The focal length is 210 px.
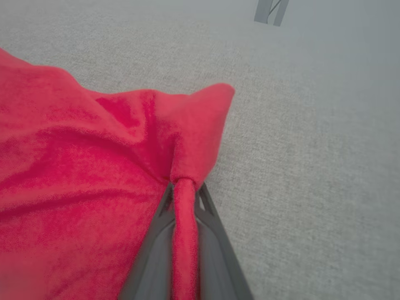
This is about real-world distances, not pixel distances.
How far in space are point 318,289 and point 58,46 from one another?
0.291 metres

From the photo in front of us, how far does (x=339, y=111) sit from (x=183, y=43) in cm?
16.8

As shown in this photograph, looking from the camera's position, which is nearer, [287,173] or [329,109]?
[287,173]

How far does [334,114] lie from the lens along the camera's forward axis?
6.79 inches

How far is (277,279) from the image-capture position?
9.3cm

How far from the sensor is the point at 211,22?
289 millimetres

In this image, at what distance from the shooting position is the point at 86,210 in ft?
0.306

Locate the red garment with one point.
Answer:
(41, 175)

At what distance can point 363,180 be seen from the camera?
13.1cm

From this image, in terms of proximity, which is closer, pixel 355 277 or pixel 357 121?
pixel 355 277

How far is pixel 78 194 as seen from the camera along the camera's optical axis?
9.5 cm

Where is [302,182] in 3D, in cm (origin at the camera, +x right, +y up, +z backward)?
(6.0, -1.9, -12.5)

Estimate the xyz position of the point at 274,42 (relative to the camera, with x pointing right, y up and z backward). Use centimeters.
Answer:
(8.8, 12.8, -26.2)

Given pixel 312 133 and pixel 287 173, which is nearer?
pixel 287 173

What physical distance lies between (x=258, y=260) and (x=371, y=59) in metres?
0.292

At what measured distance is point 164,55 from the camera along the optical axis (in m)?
0.212

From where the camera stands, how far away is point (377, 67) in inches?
9.82

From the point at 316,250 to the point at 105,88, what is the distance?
0.590 feet
